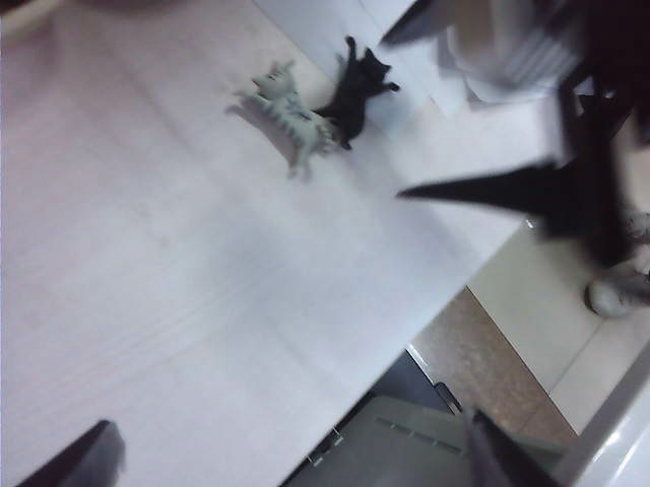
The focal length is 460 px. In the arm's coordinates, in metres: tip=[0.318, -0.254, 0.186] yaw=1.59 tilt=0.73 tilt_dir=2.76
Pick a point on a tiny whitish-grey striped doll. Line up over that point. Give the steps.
Tiny whitish-grey striped doll: at (310, 131)
Spot straight below the gripper: (214, 358)
Gap right in the picture ≈ 0.043 m
Gap up in the picture ≈ 0.127 m
Picture right, in the arm's axes = (cos(yaw), sin(yaw)) = (cos(1.59), sin(1.59)) = (-0.019, 1.000)
Picture up, in the arm's axes = (-sin(yaw), cos(yaw)) = (-1.000, -0.019)
Move = gap right · picture right + gap up · picture up = 0.043 · (-0.019, 1.000) + 0.127 · (-1.000, -0.019) = (-0.128, 0.041) m
Goal = tip + move = (0.318, -0.254) + (-0.128, 0.041) = (0.190, -0.213) m
Distance to move = √((-0.128)² + 0.041²) = 0.134 m
Already lined up (within 0.02 m)? 0.134 ≥ 0.02, so no
